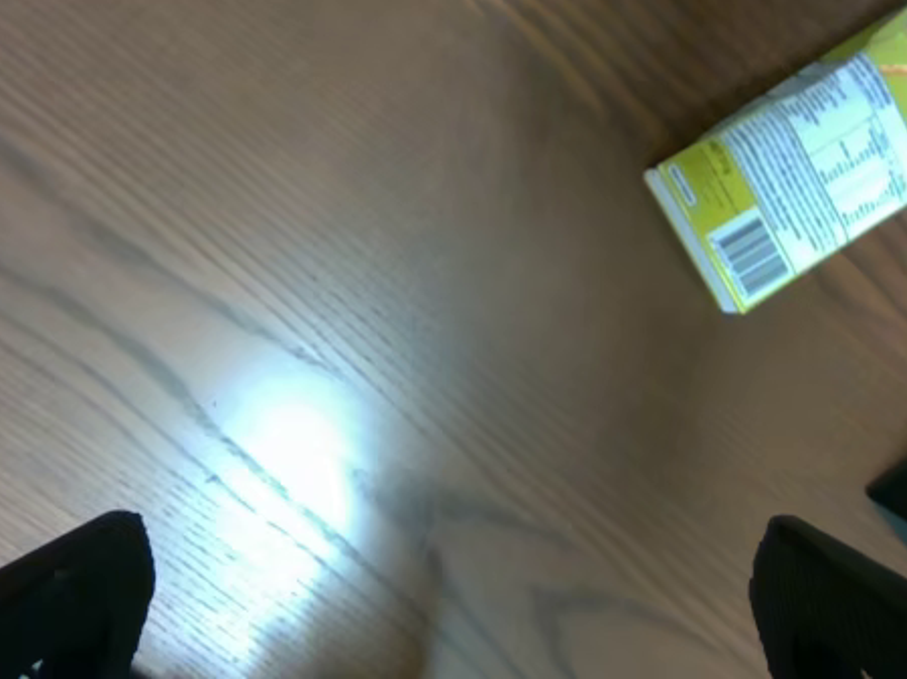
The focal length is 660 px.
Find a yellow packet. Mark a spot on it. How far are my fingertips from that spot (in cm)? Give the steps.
Where the fingertips would meet: at (439, 549), depth: about 9.5 cm
Yellow packet: at (883, 120), depth: about 28.7 cm
Forward = object depth - fingertip depth = 28.7 - 9.5 = 19.2 cm
Right of the fingertips: about 19.4 cm
Down from the fingertips: about -12.1 cm
Distance = sqrt(forward^2 + right^2 + down^2) = sqrt(19.2^2 + 19.4^2 + (-12.1)^2) = 29.9 cm
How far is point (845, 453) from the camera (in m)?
0.340
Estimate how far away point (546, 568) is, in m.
0.348
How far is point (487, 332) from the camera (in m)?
0.332
